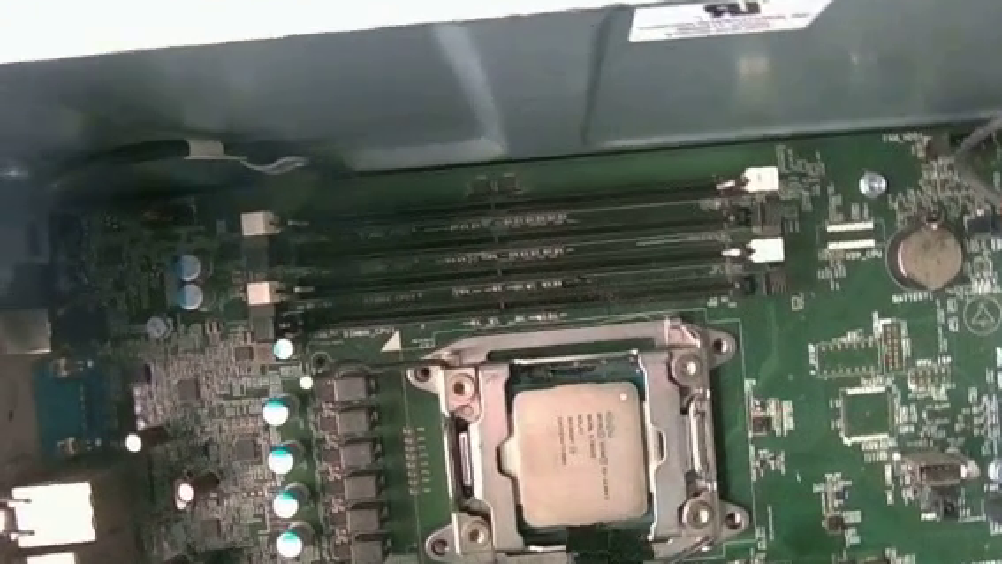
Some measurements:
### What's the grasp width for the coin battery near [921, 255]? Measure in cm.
It measures about 2.3 centimeters.

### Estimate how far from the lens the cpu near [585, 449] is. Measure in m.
I'd estimate 0.216 meters.

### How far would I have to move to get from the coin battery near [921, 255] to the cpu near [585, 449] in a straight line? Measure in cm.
Approximately 12.1 centimeters.

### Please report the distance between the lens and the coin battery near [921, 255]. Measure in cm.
Somewhere near 21.7 centimeters.

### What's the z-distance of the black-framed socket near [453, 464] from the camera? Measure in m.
Maybe 0.217 meters.

